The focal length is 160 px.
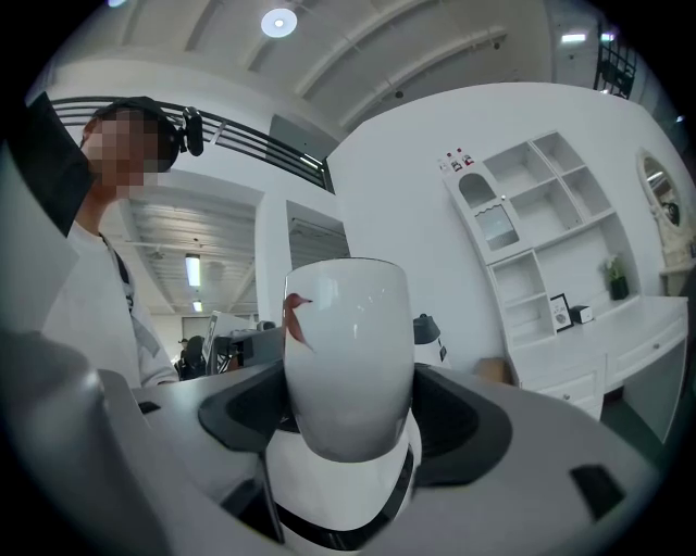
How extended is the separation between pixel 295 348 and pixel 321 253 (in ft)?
9.673

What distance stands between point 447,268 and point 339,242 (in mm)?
1933

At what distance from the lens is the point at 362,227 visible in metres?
1.769

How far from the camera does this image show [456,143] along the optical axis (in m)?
0.940

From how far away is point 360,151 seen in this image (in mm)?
1898

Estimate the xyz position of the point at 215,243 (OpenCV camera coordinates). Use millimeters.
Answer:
(-1931, -504, 2030)

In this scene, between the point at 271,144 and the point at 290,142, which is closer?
the point at 271,144

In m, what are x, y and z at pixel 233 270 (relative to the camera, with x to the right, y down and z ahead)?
(-2.188, -0.132, 2.810)

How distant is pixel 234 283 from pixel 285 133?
132.12 inches

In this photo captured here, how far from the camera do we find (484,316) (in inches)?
36.54

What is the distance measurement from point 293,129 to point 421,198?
124.49 inches

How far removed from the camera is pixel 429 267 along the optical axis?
1.249 m

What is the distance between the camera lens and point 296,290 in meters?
0.083

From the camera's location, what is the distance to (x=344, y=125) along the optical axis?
304.3 centimetres

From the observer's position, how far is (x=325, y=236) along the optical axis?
8.381 ft

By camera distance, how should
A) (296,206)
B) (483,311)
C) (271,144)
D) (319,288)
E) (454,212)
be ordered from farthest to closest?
(271,144) > (296,206) > (454,212) > (483,311) > (319,288)

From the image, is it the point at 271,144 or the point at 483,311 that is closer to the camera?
the point at 483,311

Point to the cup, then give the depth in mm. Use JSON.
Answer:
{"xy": [349, 359], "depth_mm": 71}
